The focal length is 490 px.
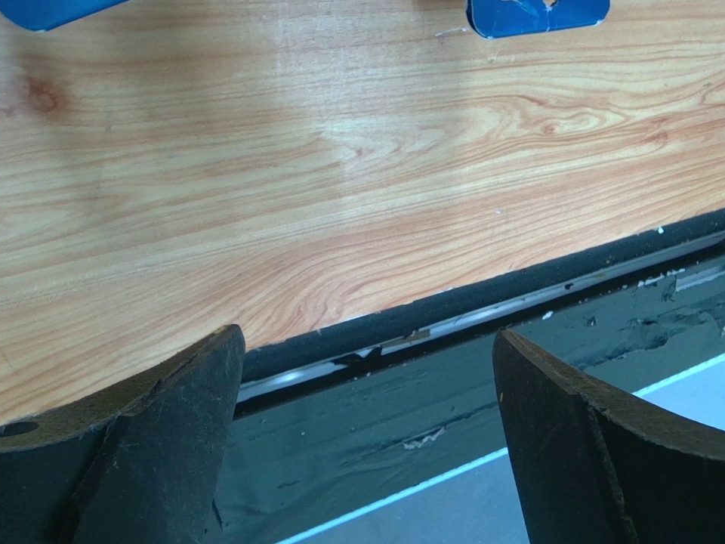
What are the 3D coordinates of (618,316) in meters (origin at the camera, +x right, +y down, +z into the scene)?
(0.166, 0.029, 0.313)

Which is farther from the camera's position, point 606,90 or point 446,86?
point 606,90

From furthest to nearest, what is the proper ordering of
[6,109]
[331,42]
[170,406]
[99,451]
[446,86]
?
1. [446,86]
2. [331,42]
3. [6,109]
4. [170,406]
5. [99,451]

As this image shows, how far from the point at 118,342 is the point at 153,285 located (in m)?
0.03

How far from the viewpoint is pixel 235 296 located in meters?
0.20

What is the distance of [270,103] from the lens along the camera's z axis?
0.16 meters

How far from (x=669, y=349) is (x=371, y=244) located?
27.9 centimetres

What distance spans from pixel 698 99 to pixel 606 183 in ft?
0.19

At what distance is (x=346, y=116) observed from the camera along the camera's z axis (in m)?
0.17

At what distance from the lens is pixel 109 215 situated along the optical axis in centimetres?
16.2

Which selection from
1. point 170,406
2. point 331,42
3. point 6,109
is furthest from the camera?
point 331,42

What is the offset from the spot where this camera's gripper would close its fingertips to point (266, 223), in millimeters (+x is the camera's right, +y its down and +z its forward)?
(-38, -39, 36)

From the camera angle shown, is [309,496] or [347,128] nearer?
[347,128]

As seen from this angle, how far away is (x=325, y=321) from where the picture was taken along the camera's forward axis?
224mm

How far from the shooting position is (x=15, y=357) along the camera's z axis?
17.7cm

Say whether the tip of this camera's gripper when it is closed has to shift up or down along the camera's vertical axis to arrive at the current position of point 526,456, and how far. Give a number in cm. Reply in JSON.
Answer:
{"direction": "down", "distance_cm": 2.3}

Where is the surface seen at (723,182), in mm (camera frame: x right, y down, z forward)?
(210, -52, 279)

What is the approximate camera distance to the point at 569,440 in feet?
0.29

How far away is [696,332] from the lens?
0.36 metres

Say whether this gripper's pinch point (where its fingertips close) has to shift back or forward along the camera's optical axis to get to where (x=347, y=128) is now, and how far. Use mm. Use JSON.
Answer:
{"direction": "forward", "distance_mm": 27}

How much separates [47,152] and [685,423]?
17.2 cm

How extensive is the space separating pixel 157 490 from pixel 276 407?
0.508ft

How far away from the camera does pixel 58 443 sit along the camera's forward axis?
0.06 metres

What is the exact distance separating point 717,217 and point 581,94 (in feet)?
0.59

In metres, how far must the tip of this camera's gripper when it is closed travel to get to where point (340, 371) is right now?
0.11

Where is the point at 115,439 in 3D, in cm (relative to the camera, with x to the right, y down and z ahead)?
(-3.7, 2.5, 7.4)

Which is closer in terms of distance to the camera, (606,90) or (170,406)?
(170,406)
